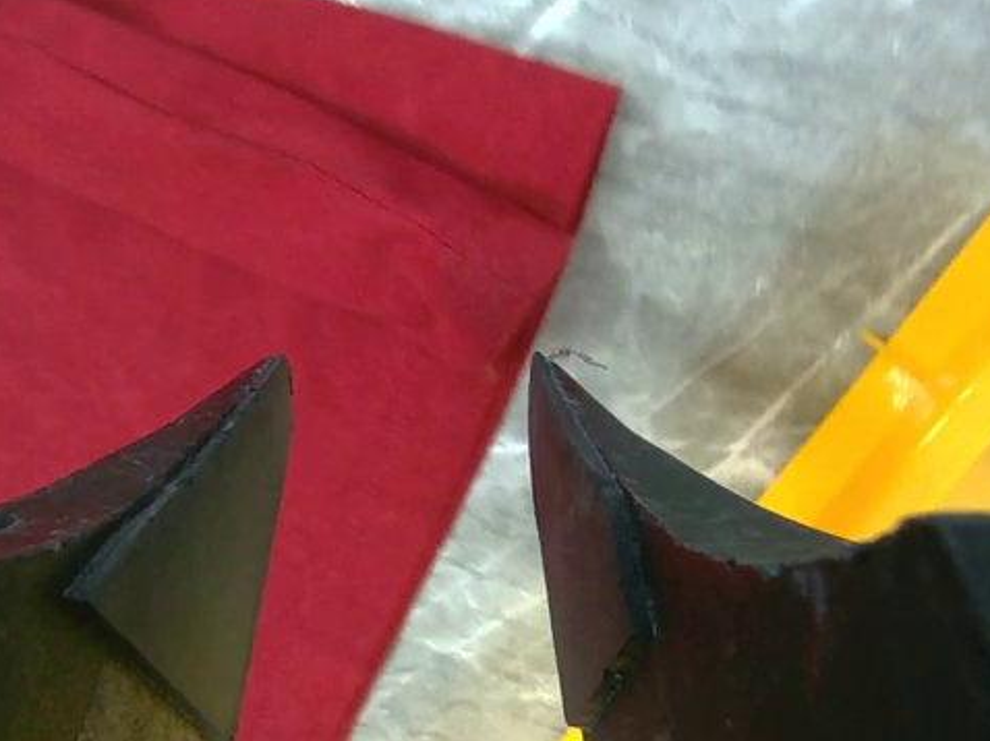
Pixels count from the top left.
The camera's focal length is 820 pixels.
**Question:** Suppose someone pokes the cloth seen at <71, 185> so it slides right in the picture; does it go away from the centre or toward the centre of the frame?
**Answer:** toward the centre

**Question:** Which way should the camera pan to push the yellow tray seen at <959, 419> further from the centre of the view, right or left?
**Answer:** left

